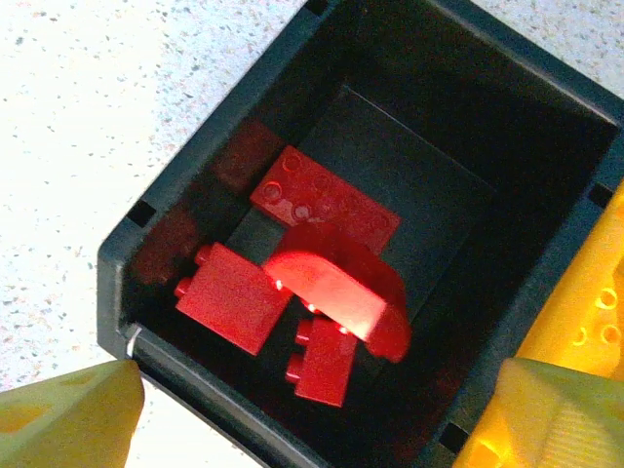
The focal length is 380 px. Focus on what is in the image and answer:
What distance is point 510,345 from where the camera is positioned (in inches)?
4.65

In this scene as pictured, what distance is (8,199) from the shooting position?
192 mm

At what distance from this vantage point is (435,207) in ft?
0.646

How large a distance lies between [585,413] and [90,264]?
0.202 meters

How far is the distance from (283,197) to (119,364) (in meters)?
0.109

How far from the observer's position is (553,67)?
0.461ft

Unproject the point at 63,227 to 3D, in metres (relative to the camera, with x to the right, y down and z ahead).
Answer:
(-0.126, -0.005, 0.191)

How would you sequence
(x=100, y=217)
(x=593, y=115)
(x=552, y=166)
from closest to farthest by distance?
(x=593, y=115), (x=552, y=166), (x=100, y=217)

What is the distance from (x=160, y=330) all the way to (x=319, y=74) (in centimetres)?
12.5

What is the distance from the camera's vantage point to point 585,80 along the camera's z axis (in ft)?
0.459

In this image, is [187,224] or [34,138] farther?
[34,138]

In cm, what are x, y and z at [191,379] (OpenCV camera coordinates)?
(-4.4, 5.2, 13.8)

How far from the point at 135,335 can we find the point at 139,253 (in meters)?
0.036

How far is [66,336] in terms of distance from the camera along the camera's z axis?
0.602 feet

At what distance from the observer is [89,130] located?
19.9 cm

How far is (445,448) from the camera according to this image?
0.110m

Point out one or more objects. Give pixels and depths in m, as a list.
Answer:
- red bricks [322, 283]: 0.146 m
- black bin [200, 141]: 0.126 m

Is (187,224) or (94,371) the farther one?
(187,224)
